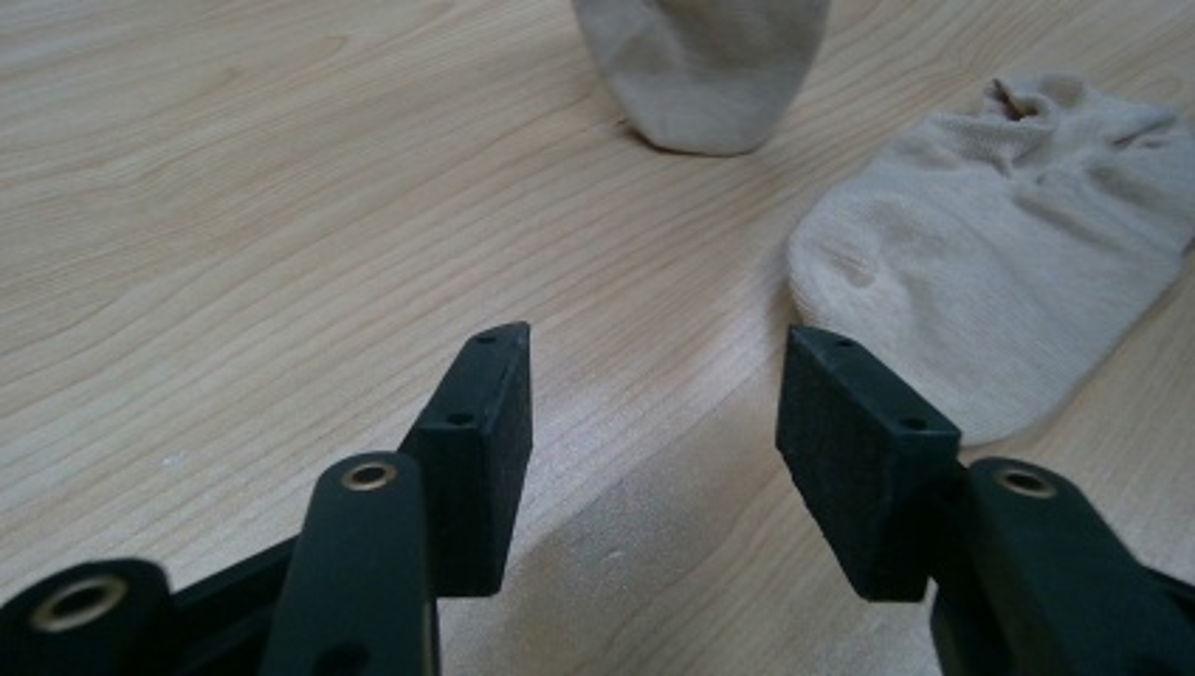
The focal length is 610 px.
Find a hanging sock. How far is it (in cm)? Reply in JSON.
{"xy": [697, 66], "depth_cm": 19.1}
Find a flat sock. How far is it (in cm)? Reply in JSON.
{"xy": [987, 240], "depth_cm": 16.8}
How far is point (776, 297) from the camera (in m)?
0.162
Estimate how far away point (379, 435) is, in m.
0.134
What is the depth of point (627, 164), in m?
0.196
